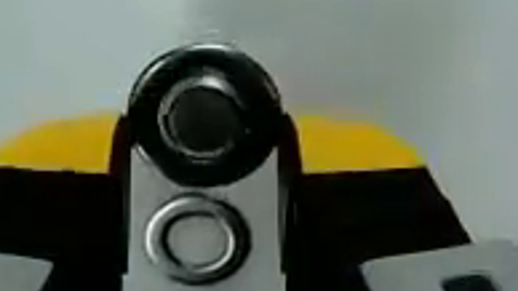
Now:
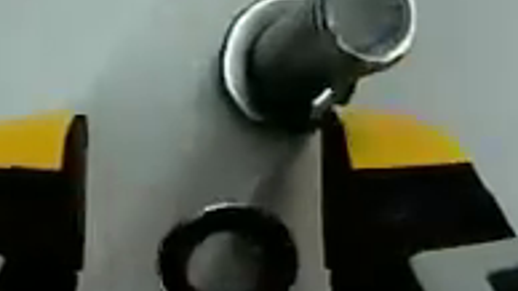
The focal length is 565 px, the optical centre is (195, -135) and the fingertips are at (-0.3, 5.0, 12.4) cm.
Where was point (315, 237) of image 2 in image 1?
[273, 241]
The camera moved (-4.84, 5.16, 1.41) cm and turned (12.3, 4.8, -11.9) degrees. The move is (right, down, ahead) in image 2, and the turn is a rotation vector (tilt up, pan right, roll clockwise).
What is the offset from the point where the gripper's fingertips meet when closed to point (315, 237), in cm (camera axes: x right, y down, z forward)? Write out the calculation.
Match in image 1: (273, 241)
Lens distortion: too large to triangulate
Depth ≈ 12.4 cm
Right of the camera ≈ 3.2 cm
Down from the camera ≈ 9.9 cm
Offset = (right, down, depth) − fingertips = (3.2, 9.9, 12.4) − (-0.3, 5.0, 12.4) = (3.5, 4.9, 0.0) cm
If I closed now, would that point be between the fingertips? no
